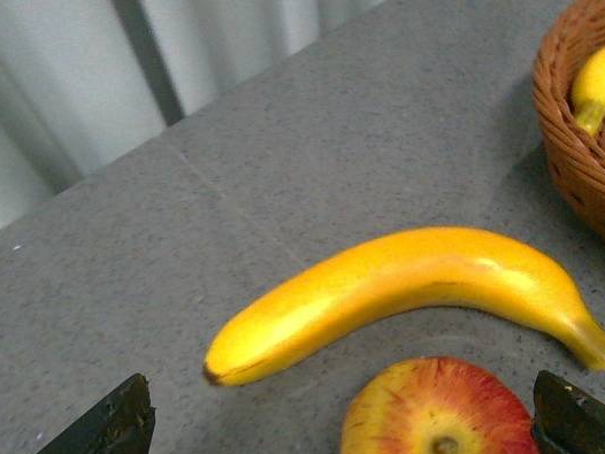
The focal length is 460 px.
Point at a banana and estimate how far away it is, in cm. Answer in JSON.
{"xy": [391, 275], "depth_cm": 22.1}
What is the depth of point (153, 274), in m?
0.294
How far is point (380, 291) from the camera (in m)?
0.221
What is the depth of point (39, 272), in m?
0.308
